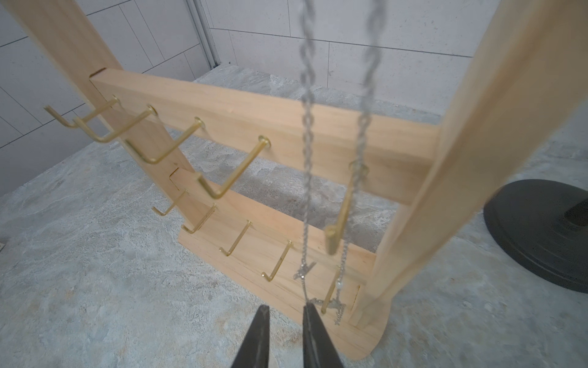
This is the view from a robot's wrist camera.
I need the gold hooks near [236, 172] lined up with the gripper without moving the gripper. Should I move it left or right, as it appears in the image?
Answer: right
If the robot picked up the bottom bar near [270, 216] and set it down at the gold hooks near [236, 172], would the object move farther from the camera or closer to the camera?
Answer: closer
Which horizontal direction in the frame should the gripper slide to get away from the bottom bar near [270, 216]?
Answer: right
